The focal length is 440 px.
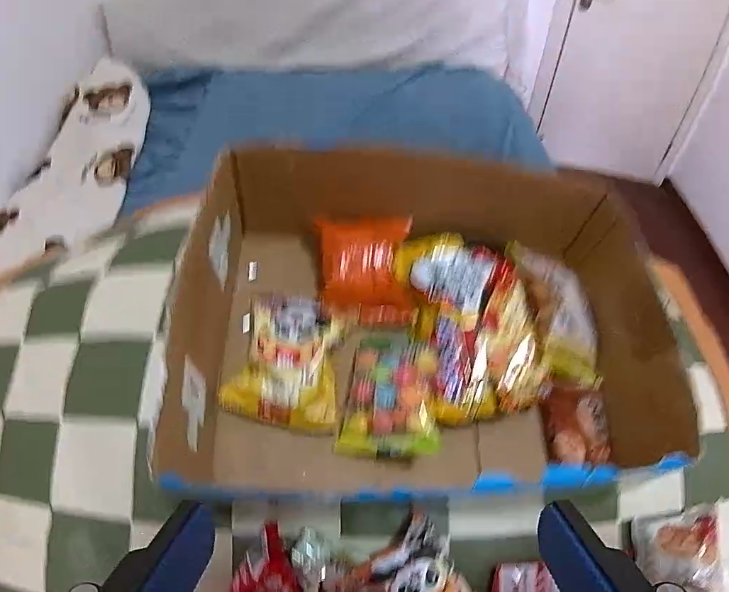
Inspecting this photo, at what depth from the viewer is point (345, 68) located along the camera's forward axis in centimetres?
143.4

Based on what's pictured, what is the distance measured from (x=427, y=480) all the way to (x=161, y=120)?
1367mm

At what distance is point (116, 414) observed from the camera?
293 millimetres

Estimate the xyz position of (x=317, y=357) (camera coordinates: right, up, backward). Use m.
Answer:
(-0.033, -0.043, -0.307)

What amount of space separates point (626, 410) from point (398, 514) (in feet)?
0.662

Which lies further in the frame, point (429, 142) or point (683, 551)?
point (429, 142)

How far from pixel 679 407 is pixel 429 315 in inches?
8.15

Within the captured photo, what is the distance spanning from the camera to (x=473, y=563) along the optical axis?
0.873ft

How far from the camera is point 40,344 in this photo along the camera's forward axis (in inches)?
12.74

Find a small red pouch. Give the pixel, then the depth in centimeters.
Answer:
[261,583], 24.1 centimeters

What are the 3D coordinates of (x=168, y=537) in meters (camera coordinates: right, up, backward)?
(-0.046, -0.053, -0.082)

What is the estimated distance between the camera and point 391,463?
29.5cm

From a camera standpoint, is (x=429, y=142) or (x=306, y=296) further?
(x=429, y=142)

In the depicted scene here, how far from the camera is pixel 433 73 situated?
4.576ft

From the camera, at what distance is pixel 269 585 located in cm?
24.1

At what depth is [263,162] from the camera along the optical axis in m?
0.334

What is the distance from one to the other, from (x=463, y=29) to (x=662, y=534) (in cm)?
160.6

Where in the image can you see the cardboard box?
(413, 481)
